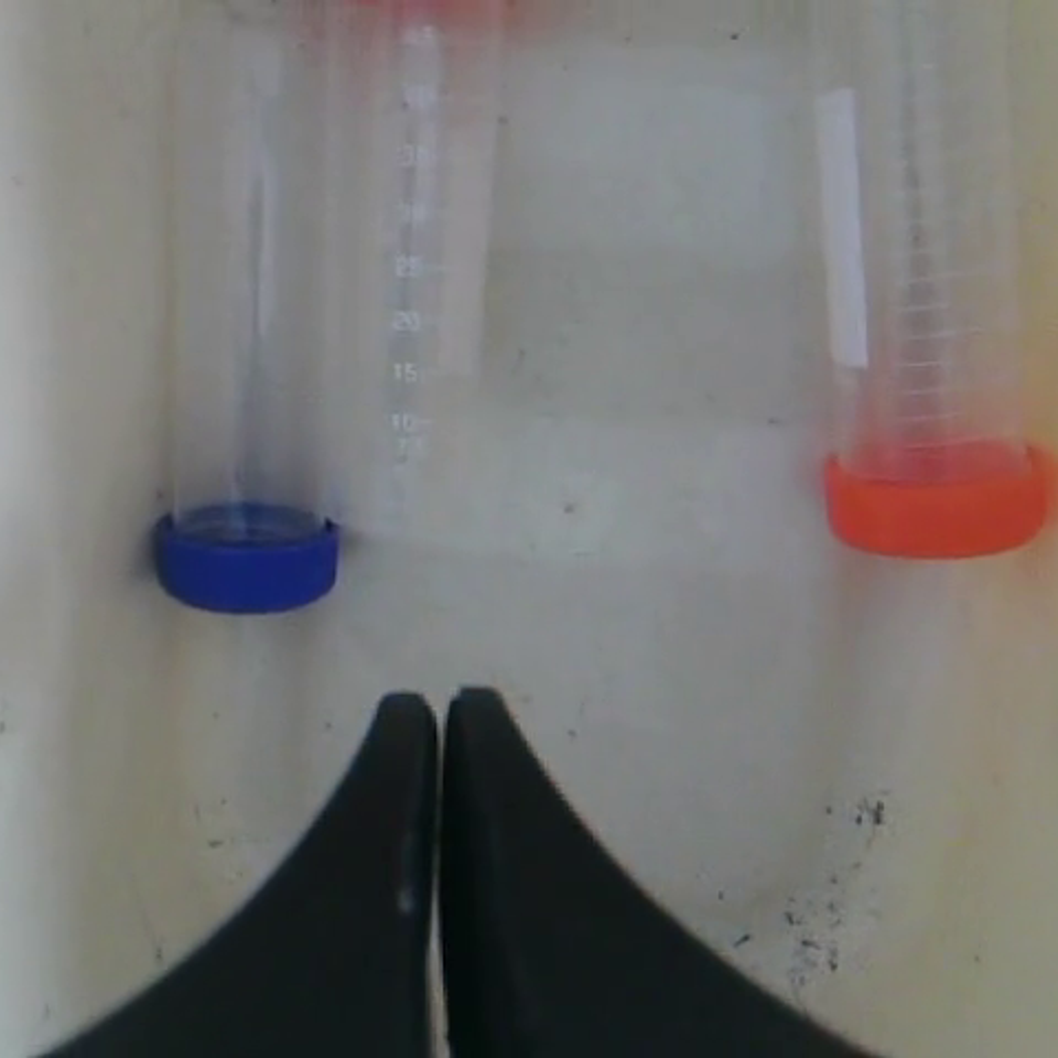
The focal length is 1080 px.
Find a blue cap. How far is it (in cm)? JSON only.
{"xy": [232, 556], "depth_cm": 20.2}
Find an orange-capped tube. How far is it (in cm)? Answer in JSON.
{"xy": [931, 468], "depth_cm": 18.3}
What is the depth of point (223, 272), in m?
0.21
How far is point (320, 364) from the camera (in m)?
0.22
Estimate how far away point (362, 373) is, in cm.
21.8
